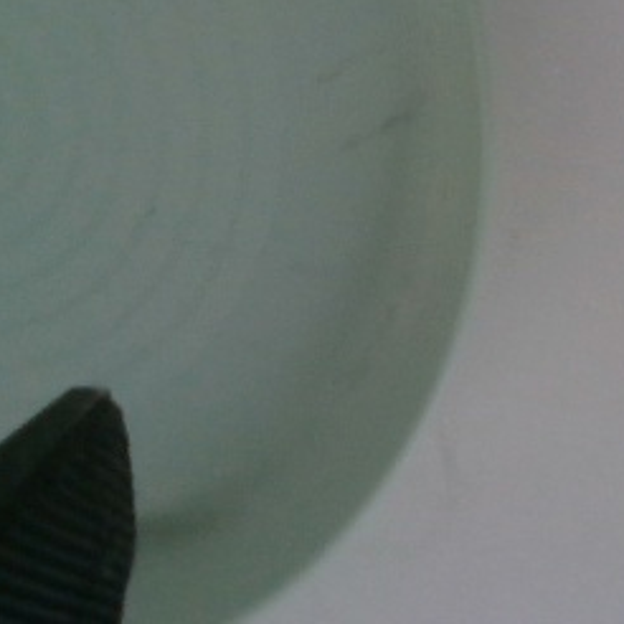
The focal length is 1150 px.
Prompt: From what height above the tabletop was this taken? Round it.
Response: approx. 7 inches

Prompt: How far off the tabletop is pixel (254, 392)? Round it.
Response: approx. 0 inches

